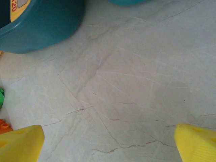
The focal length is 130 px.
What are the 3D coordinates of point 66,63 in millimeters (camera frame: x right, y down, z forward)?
(-51, -23, 169)

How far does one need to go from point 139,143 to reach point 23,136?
0.096m

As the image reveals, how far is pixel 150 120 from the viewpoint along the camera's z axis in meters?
0.121

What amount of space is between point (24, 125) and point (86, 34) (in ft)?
0.515

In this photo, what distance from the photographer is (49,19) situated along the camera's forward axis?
0.123 m

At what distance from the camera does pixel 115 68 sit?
0.460 feet

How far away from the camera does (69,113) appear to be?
6.29 inches

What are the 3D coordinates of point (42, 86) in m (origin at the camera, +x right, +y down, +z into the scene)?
(-0.089, 0.006, 0.184)

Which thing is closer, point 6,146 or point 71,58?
point 6,146

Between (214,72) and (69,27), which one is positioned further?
(69,27)

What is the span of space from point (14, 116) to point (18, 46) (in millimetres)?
115

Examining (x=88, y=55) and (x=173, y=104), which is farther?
(x=88, y=55)

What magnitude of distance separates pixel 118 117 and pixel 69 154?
78 millimetres

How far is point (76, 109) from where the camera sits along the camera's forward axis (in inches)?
6.15

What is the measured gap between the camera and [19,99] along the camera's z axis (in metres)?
0.202

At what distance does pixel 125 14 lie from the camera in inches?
5.54

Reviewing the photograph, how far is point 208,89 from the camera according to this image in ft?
0.344

